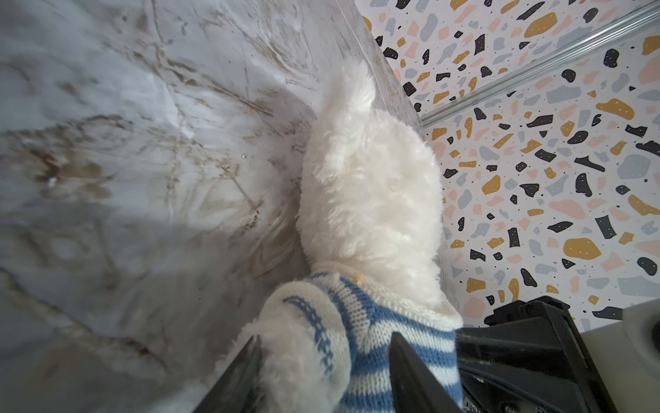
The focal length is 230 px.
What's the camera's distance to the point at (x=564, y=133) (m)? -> 0.649 meters
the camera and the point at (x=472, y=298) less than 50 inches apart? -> Yep
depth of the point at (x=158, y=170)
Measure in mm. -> 118 millimeters
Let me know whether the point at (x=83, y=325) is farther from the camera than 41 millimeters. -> Yep
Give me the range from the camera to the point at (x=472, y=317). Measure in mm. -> 702 millimeters
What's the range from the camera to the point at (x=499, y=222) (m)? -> 0.700 meters
